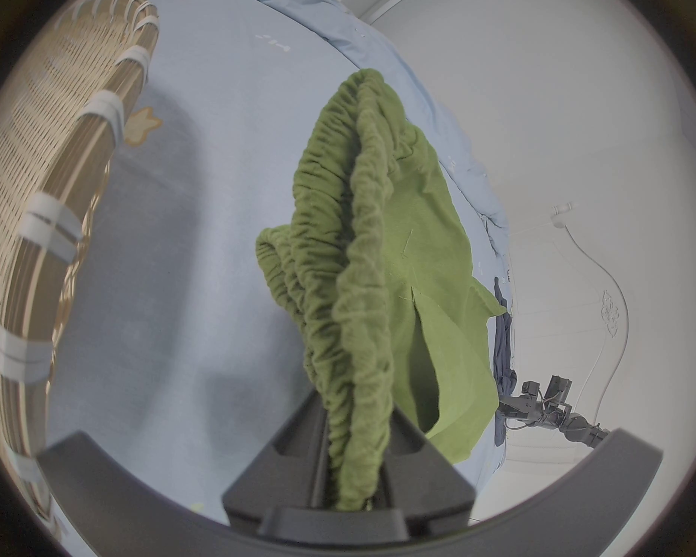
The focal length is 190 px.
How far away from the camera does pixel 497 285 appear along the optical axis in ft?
1.94

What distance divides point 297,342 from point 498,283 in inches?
30.01

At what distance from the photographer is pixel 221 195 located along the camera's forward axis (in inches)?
3.68

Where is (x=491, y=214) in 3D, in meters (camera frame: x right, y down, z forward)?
(0.585, -0.263, 0.661)

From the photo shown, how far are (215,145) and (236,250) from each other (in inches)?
2.87

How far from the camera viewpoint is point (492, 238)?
2.337ft

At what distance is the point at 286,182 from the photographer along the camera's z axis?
124 millimetres

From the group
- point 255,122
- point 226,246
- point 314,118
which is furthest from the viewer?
point 314,118

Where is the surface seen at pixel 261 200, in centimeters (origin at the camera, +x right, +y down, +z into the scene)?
(-5.4, -4.8, 11.0)

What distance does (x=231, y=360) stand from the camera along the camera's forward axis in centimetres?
8.3

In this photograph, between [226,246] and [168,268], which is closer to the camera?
[168,268]

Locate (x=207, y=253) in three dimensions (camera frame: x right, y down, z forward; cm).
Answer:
(-7.2, -1.3, 8.5)

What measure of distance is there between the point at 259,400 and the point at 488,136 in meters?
1.82

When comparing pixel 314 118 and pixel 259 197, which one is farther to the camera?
pixel 314 118

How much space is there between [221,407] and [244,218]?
10.2 cm

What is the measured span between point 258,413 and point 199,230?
10.1 cm

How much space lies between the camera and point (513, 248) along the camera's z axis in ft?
3.28

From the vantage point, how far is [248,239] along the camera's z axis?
0.10m

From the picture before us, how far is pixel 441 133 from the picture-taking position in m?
0.41

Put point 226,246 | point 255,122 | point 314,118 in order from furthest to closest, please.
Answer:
1. point 314,118
2. point 255,122
3. point 226,246

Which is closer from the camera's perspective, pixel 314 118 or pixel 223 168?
pixel 223 168

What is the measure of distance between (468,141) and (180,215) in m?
0.93

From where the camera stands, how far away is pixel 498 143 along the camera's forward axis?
1.04 m
